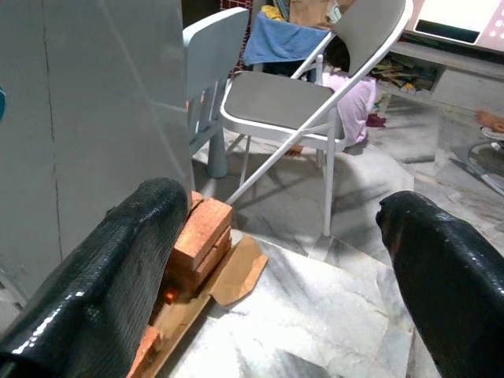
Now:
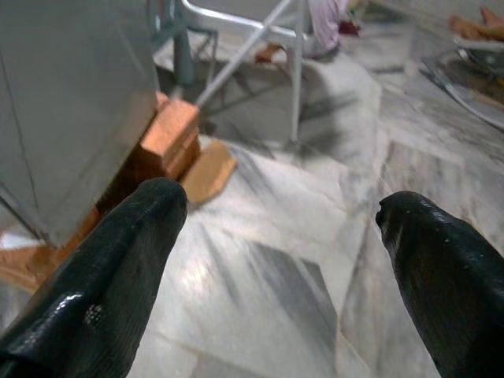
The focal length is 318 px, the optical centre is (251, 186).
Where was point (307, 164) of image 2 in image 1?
[341, 261]
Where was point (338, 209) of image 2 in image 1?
[378, 314]
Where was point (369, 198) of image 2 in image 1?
hidden
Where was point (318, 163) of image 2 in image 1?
[353, 260]
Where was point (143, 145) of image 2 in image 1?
[176, 246]
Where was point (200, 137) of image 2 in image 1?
[231, 232]
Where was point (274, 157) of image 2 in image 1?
[306, 253]
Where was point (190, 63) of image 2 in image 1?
[224, 158]
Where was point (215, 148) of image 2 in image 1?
[246, 244]
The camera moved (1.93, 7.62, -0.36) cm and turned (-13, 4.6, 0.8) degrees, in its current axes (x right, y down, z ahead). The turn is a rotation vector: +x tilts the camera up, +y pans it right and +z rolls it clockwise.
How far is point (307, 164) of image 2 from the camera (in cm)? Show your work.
Match in image 1: (341, 261)
Lens distortion: small
With the camera's turn undone = (341, 261) rotated by (13, -4.6, -0.8) degrees = (312, 186)
Parallax in y = 186 - 164 = 22 px
Pixels from centre = 186 - 186 = 0 px
Depth = (focal length * move down - pixels from centre * move ahead) / parallax = (318 * 7.62 - 0 * (-0.36)) / 22 = (2423.16 - 0) / 22 = 2423.16 / 22 = 110.1 cm
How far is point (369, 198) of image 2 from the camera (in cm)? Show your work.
Match in image 1: hidden, so can't triangulate
Depth ~ 104.3 cm
